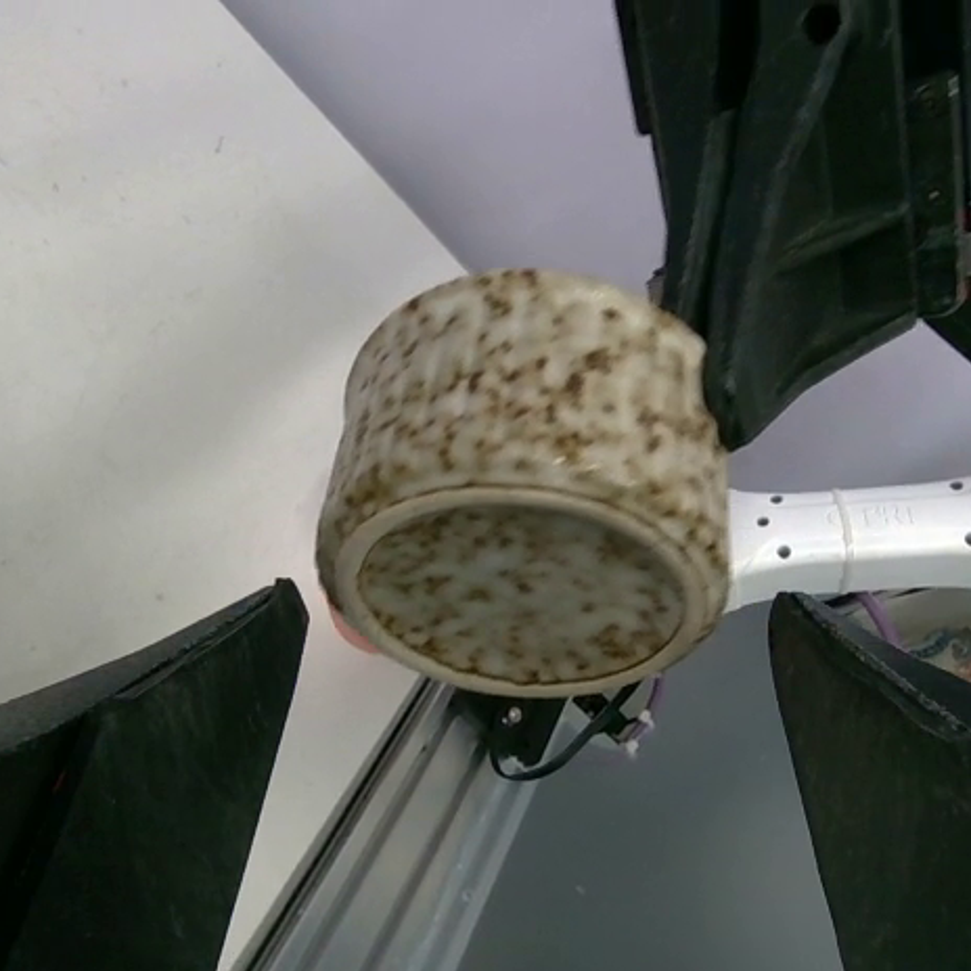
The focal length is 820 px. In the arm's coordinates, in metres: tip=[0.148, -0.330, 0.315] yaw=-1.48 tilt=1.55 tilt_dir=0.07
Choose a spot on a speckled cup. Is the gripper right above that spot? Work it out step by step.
Speckled cup: at (524, 522)
Spot straight below the gripper: (533, 604)
Error right in the picture: about -0.025 m
Error up in the picture: about -0.010 m, ignoring height (the point only appears above the landing spot because of the viewpoint)
Picture right, in the arm's axes = (cos(yaw), sin(yaw)) = (cos(-1.48), sin(-1.48)) = (0.091, -0.996)
Picture up, in the arm's axes = (-sin(yaw), cos(yaw)) = (0.996, 0.091)
Move = error right * picture right + error up * picture up = -0.025 * (0.091, -0.996) + (-0.010) * (0.996, 0.091) = (-0.012, 0.024) m
New position = tip + move = (0.148, -0.330) + (-0.012, 0.024) = (0.136, -0.306) m
Length of the move = sqrt((-0.012)^2 + 0.024^2) = 0.027 m
Lined up (within 0.02 m)? 0.027 >= 0.02, so no
